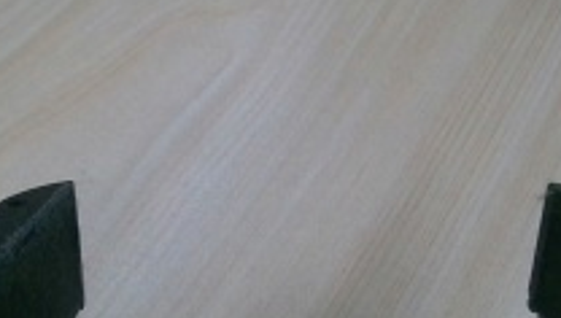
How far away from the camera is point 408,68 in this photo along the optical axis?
0.198 m

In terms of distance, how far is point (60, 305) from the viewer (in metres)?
0.086

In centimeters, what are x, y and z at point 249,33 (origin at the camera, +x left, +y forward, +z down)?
(1.1, 20.1, -4.3)

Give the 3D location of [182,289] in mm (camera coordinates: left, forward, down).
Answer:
(26, 152, 34)

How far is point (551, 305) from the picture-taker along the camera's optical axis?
0.305ft

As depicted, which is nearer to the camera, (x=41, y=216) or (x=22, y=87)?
(x=41, y=216)

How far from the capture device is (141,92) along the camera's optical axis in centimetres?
18.5

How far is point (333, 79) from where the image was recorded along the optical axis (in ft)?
0.634

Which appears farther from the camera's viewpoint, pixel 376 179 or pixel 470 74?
pixel 470 74

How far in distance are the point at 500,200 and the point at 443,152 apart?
2.2 centimetres

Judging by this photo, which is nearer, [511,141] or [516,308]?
[516,308]

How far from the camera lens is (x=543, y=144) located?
0.186 metres

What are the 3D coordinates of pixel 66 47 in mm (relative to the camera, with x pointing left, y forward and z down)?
(71, 193, -37)

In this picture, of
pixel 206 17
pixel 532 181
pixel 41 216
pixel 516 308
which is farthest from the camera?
pixel 206 17

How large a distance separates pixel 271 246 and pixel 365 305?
3.0 cm

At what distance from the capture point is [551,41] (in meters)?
0.209

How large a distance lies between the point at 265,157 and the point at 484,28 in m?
0.096

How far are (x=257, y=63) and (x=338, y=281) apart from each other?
0.078 m

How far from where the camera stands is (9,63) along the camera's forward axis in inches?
7.38

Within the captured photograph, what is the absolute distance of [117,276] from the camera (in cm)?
15.3

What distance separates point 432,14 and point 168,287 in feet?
0.438

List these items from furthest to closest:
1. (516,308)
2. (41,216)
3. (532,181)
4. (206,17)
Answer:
(206,17)
(532,181)
(516,308)
(41,216)

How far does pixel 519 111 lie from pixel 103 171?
0.432 feet
